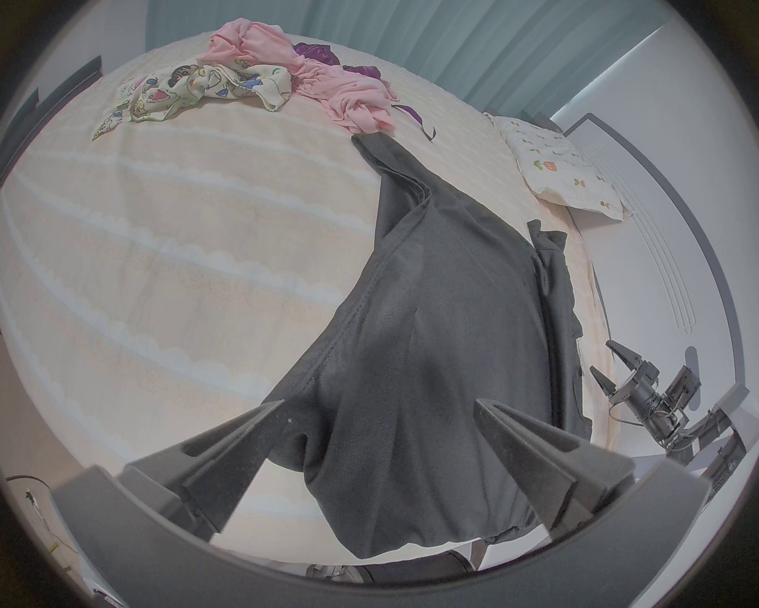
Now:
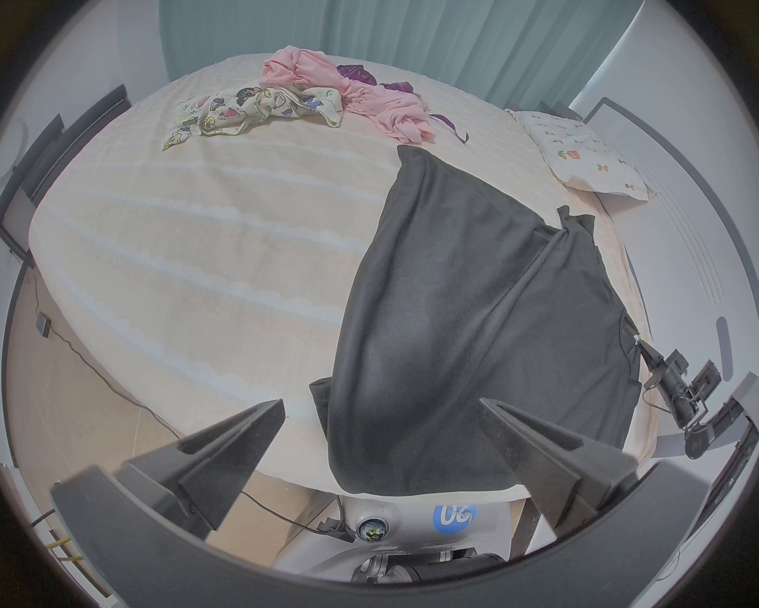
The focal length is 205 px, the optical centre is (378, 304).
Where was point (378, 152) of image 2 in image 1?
[317, 142]
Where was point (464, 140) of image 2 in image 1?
[430, 137]
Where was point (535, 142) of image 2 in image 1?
[510, 149]
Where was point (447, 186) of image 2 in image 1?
[396, 189]
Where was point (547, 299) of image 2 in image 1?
[508, 335]
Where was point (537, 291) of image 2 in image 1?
[497, 326]
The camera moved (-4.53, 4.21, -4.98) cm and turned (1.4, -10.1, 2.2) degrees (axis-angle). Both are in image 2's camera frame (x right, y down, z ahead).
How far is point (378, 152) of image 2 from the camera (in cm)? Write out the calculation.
Same point in image 1: (317, 142)
Lens distortion: too large to triangulate
Estimated depth ~ 27.2 cm
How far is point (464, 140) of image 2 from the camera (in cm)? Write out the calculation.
Same point in image 1: (430, 137)
Lens distortion: too large to triangulate
Estimated depth ~ 36.6 cm
